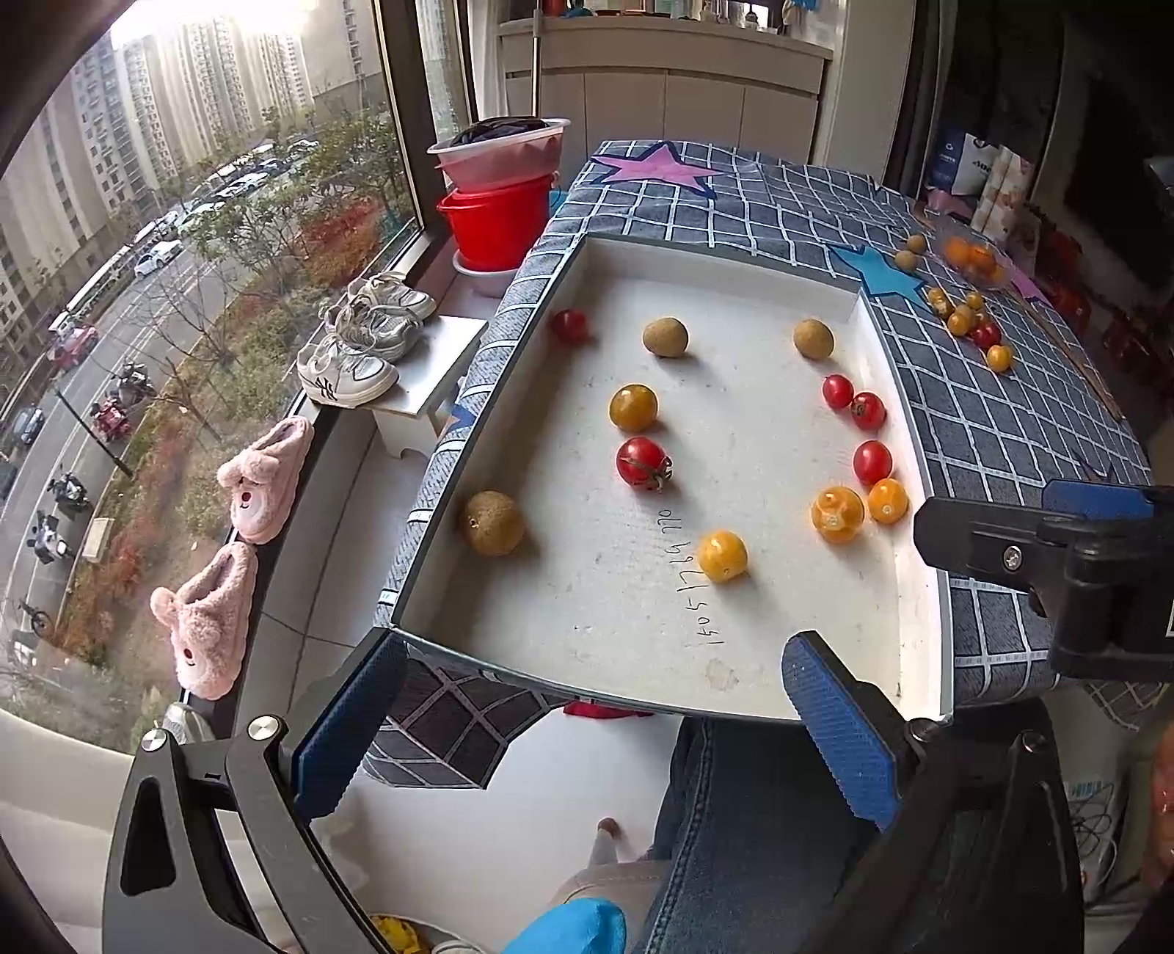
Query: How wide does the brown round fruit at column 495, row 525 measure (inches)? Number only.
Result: 0.9
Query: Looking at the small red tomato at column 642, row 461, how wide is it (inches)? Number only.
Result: 1.0
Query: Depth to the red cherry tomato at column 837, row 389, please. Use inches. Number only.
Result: 9.0
